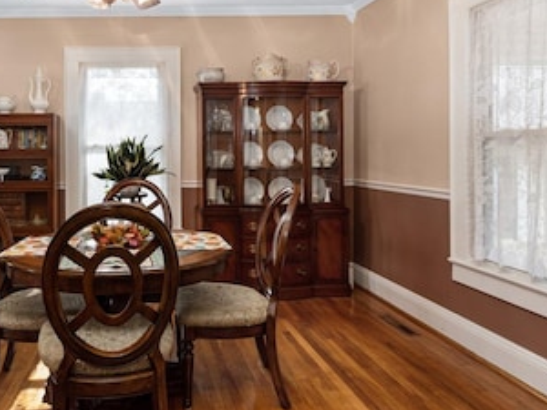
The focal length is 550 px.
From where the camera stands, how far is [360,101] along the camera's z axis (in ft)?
16.8

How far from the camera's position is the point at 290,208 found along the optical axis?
2617 mm

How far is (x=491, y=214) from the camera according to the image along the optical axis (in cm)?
359

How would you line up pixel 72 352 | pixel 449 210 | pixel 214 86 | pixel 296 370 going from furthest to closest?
1. pixel 214 86
2. pixel 449 210
3. pixel 296 370
4. pixel 72 352

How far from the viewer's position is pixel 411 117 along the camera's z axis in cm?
428

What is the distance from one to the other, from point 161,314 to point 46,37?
357 centimetres

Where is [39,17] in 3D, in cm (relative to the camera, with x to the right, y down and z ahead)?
(-209, -169, 450)

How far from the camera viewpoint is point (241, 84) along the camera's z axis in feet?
15.1

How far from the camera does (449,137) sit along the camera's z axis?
381cm

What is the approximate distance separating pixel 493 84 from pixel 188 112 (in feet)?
8.06

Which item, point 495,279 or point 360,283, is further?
point 360,283

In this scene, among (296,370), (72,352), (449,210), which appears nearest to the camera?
(72,352)

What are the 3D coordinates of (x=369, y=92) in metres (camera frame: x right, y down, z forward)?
(0.78, -0.98, 4.94)

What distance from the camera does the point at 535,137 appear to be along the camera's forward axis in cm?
314

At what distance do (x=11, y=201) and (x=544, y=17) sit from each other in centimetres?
387

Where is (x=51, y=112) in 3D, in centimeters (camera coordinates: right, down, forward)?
(-197, -83, 456)

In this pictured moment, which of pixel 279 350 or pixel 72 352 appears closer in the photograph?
pixel 72 352

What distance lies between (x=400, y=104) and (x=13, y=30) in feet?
10.9

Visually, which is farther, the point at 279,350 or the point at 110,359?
the point at 279,350

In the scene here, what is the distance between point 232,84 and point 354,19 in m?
1.35

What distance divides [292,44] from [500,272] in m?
2.66

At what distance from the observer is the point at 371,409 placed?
282 centimetres

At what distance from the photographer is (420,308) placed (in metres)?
4.22
